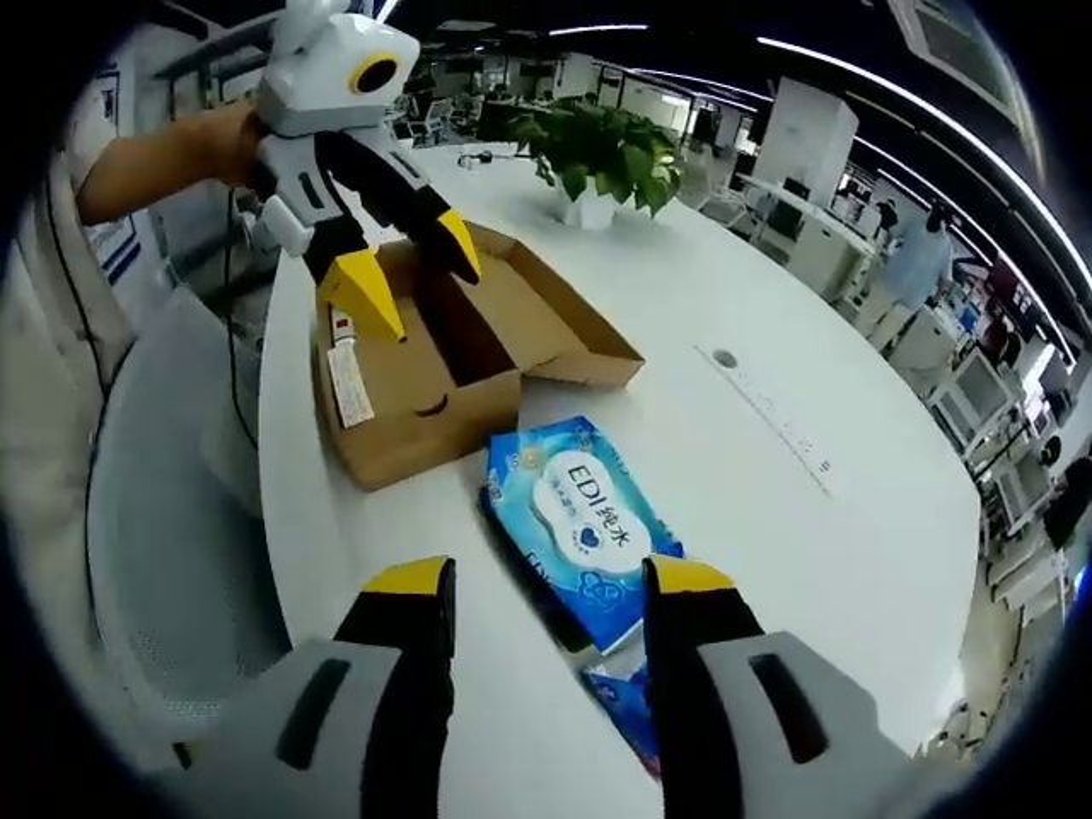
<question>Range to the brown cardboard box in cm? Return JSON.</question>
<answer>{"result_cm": 36.5}</answer>
